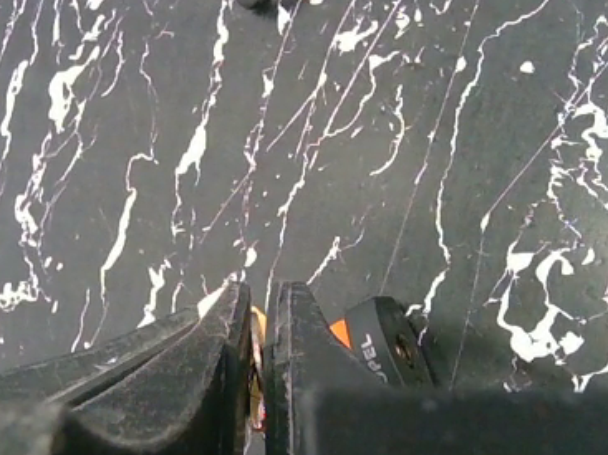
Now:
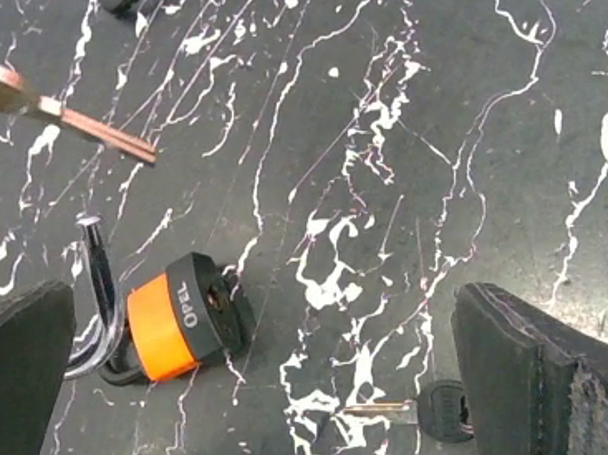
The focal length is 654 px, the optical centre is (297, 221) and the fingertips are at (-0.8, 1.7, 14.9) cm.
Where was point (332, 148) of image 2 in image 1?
[532, 163]
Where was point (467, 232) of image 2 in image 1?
out of view
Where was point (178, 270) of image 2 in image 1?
[359, 318]
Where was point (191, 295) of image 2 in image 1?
[377, 350]
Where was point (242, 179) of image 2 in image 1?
[421, 202]
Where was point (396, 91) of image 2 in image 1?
out of view
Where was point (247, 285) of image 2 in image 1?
[437, 329]
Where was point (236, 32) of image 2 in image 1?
[397, 22]
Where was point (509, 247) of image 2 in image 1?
out of view
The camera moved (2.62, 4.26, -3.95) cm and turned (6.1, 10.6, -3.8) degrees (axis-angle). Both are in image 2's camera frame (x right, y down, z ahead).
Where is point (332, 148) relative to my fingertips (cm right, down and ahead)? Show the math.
Match in image 1: (532, 163)
Lens distortion: small
With the camera's turn undone = (532, 163) rotated by (-6.1, -10.6, 3.8) degrees = (403, 245)
Shift in y = 245 − 148 = 97 px
Pixels from centre = 245 − 221 = 24 px
Depth = (focal length × move down − pixels from centre × move ahead) ÷ shift = (654 × 4.26 − 24 × (-3.95)) ÷ 97 = (2786.04 − (-94.8)) ÷ 97 = 2880.84 ÷ 97 = 29.7 cm
Right of the camera = (x − centre x) × depth ÷ focal length = (332 − 297) × 29.7 ÷ 654 = 1.6 cm
Down from the camera = (y − centre y) × depth ÷ focal length = (148 − 221) × 29.7 ÷ 654 = -3.3 cm
From the fingertips = (right, down, depth) − fingertips = (1.6, -3.3, 29.7) − (-0.8, 1.7, 14.9) = (2.4, -5.0, 14.8) cm
Between the fingers? no
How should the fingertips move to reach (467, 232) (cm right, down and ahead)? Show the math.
Match in image 1: out of view, so can't triangulate
Estimated depth ≈ 26.1 cm
Right of the camera = (x − centre x) × depth ÷ focal length = (467 − 297) × 26.1 ÷ 654 = 6.8 cm
Down from the camera = (y − centre y) × depth ÷ focal length = (232 − 221) × 26.1 ÷ 654 = 0.4 cm
From the fingertips = (right, down, depth) − fingertips = (6.8, 0.4, 26.1) − (-0.8, 1.7, 14.9) = (7.6, -1.3, 11.2) cm
Between the fingers? no
